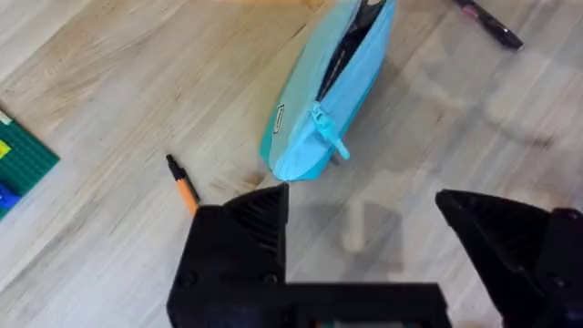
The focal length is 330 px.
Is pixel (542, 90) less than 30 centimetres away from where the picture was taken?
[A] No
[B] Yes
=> [A]
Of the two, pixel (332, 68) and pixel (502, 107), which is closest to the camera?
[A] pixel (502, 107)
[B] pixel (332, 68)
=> [B]
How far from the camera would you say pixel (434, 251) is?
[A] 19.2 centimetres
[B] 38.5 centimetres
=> [B]
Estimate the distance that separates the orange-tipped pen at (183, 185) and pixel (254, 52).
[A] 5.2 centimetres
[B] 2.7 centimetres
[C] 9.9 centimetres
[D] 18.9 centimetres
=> [D]
